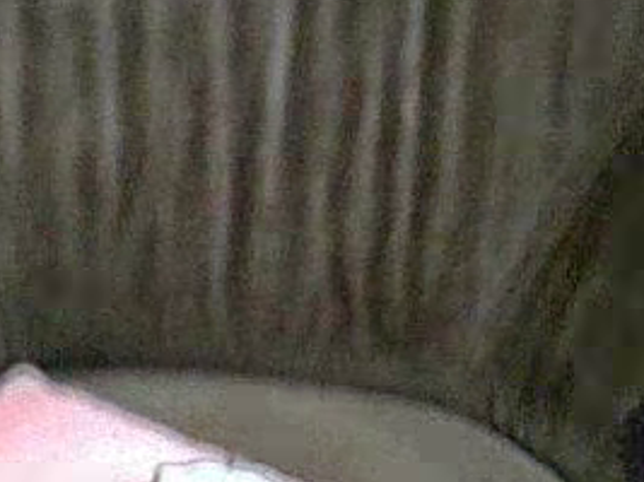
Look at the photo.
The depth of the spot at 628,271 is 57 centimetres.
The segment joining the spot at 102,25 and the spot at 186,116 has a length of 7 centimetres.
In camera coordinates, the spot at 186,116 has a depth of 56 centimetres.
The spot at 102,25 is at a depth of 53 centimetres.
